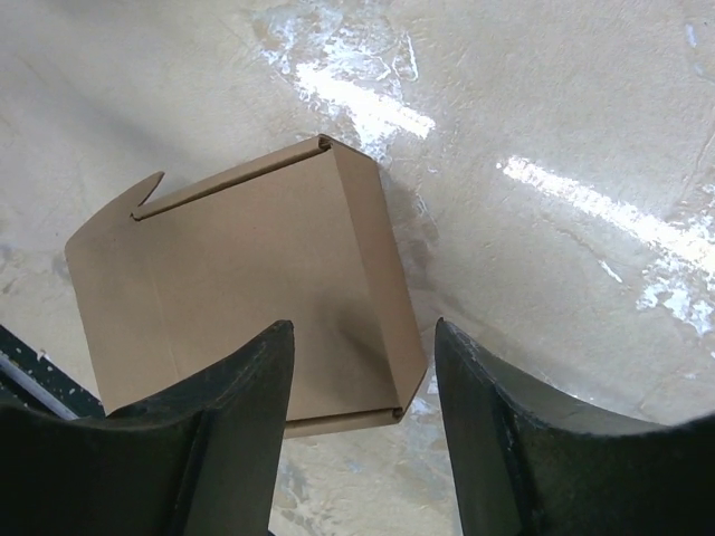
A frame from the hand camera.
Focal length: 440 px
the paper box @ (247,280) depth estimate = 18.2 cm
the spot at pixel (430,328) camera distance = 22.1 cm
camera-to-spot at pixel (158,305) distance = 20.0 cm
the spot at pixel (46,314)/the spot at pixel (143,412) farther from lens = the spot at pixel (46,314)
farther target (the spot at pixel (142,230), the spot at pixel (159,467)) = the spot at pixel (142,230)
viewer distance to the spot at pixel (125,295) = 20.7 cm
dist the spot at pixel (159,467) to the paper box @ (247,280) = 13.3 cm
